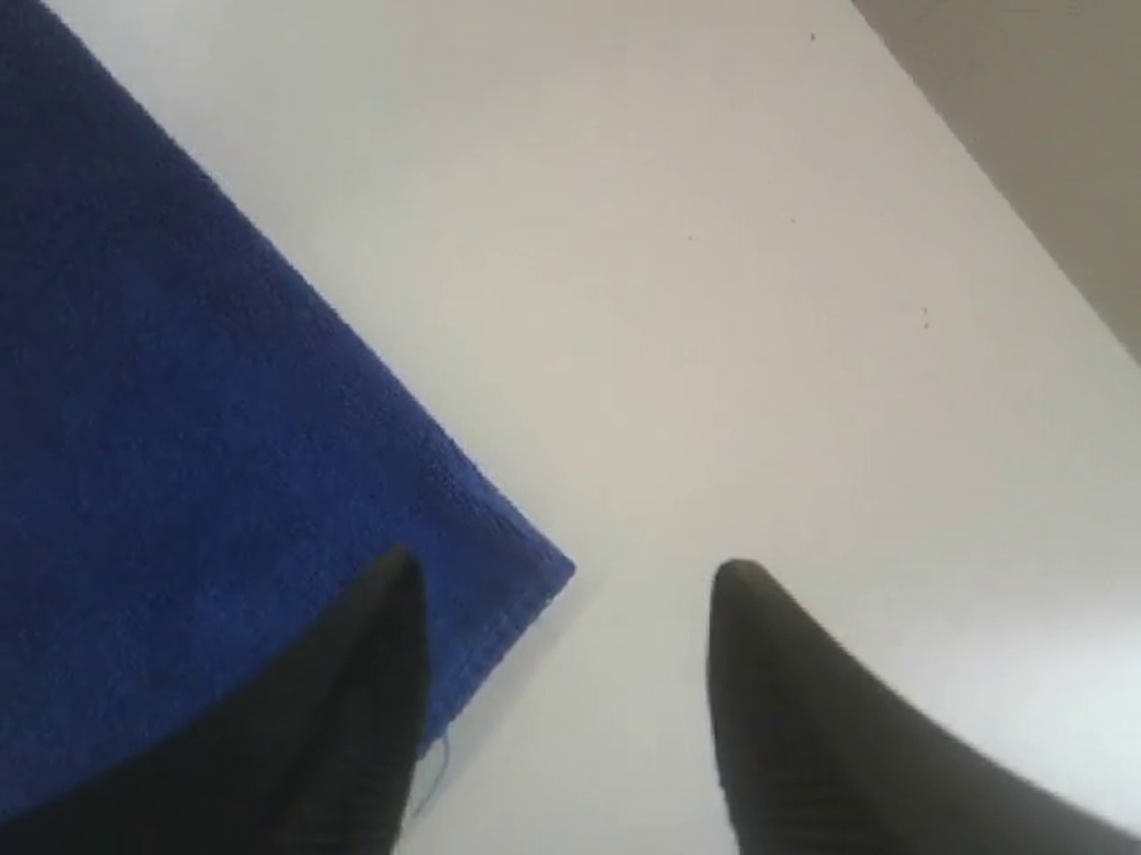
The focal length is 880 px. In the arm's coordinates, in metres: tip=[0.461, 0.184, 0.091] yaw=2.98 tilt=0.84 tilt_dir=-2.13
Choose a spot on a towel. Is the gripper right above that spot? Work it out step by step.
Towel: at (216, 455)
Going straight down, the gripper lands at: (401, 677)
Gap right in the image ≈ -0.045 m
Gap up in the image ≈ 0.040 m
Image right, in the arm's axes = (cos(yaw), sin(yaw)) = (cos(2.98), sin(2.98)) = (-0.987, 0.161)
Image up, in the arm's axes = (-sin(yaw), cos(yaw)) = (-0.161, -0.987)
Move = gap right · image right + gap up · image up = -0.045 · (-0.987, 0.161) + 0.040 · (-0.161, -0.987) = (0.038, -0.047) m
New position = tip + move = (0.461, 0.184) + (0.038, -0.047) = (0.499, 0.137) m
Distance to move = √(0.038² + (-0.047)²) = 0.060 m
Lined up (within 0.02 m)? 0.060 ≥ 0.02, so no
